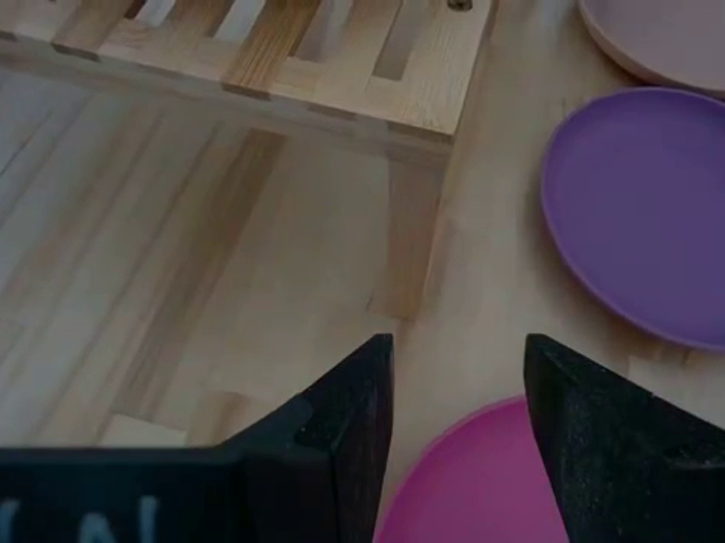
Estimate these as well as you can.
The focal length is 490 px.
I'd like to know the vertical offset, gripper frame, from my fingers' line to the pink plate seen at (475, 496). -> 141 mm down
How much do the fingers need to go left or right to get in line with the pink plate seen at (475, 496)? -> 17 mm right
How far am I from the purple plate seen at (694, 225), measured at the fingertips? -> 293 mm
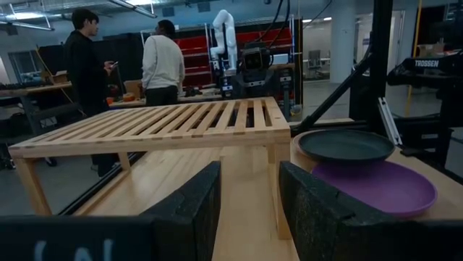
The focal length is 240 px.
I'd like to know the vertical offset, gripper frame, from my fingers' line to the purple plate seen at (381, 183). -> 185 mm down
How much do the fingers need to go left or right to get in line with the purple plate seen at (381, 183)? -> 270 mm right
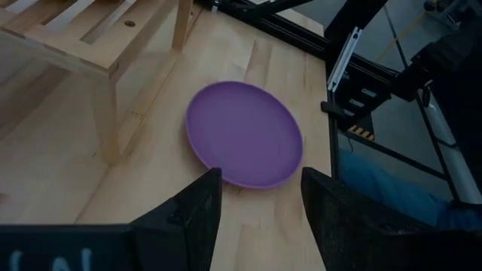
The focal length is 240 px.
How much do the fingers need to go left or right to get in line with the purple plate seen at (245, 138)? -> 7 mm left
